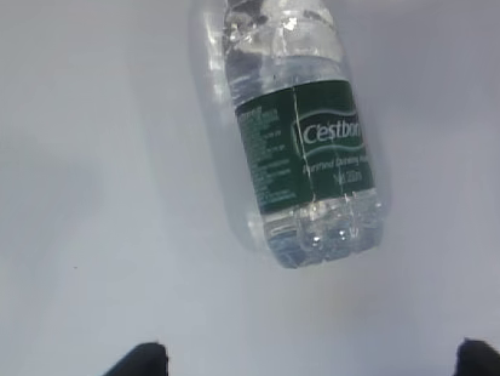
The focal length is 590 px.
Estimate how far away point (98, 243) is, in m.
0.32
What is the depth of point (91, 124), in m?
0.32
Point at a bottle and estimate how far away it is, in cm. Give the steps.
Location: (282, 50)
Edge pixels: (237, 119), (352, 92)
Apparent size = √((352 − 237)² + (119 − 92)²) = 118 px
Actual size ≈ 5.6 cm
Depth = focal length × actual size / apparent size = 590 × 5.6 / 118 = 28.0 cm
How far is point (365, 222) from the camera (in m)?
0.28
